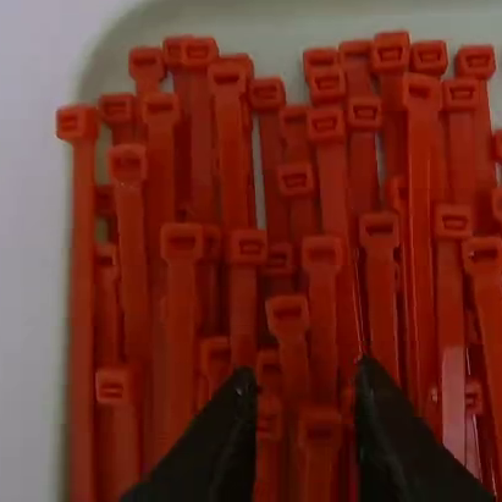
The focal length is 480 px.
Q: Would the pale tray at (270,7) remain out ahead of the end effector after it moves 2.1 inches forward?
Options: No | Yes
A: Yes
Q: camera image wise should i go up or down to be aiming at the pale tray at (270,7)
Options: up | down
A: up
